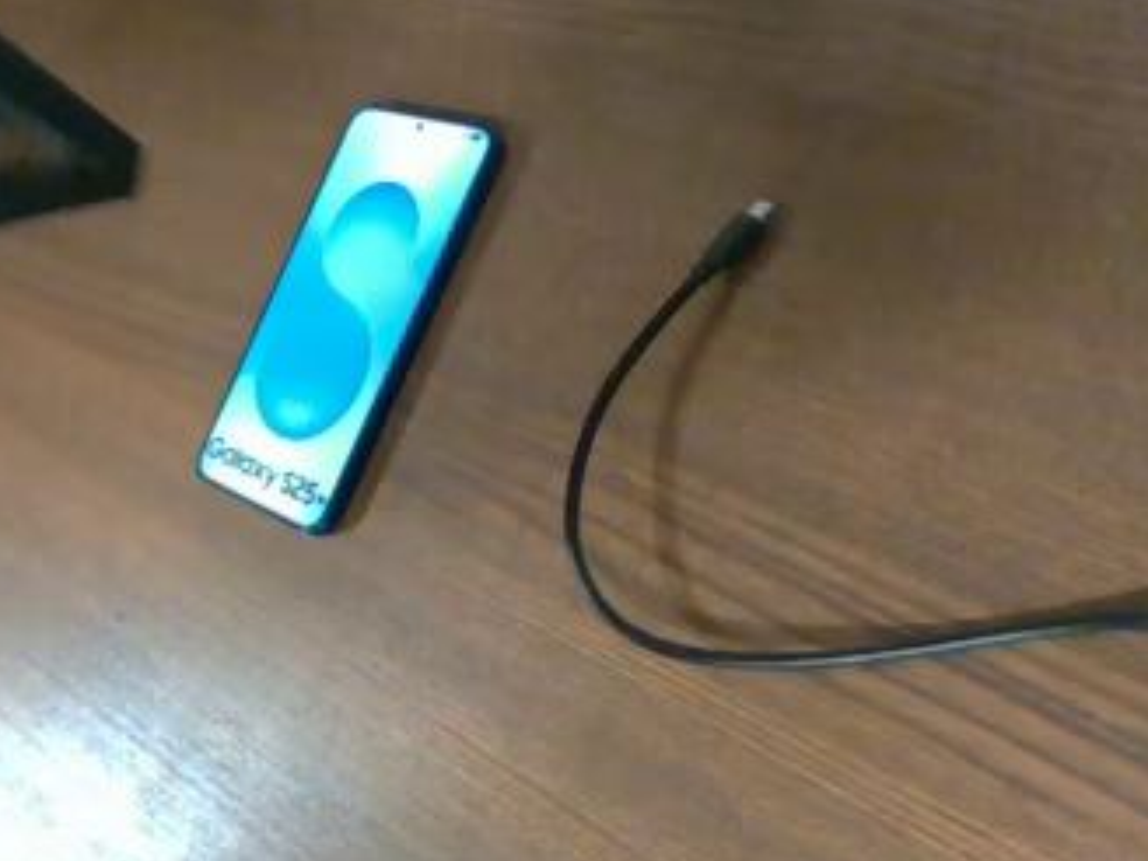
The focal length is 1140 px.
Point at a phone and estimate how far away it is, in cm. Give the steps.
Pixel: (414, 162)
Opposite edges: (262, 506), (435, 116)
Size in the image = √((435 - 262)² + (506 - 116)²) = 427 px
Physical size ≈ 16.0 cm
Depth = focal length · physical size / size in the image = 1140 · 16.0 / 427 = 42.7 cm
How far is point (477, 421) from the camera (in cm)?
39.3
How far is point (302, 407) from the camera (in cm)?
42.5
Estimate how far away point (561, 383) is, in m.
0.379
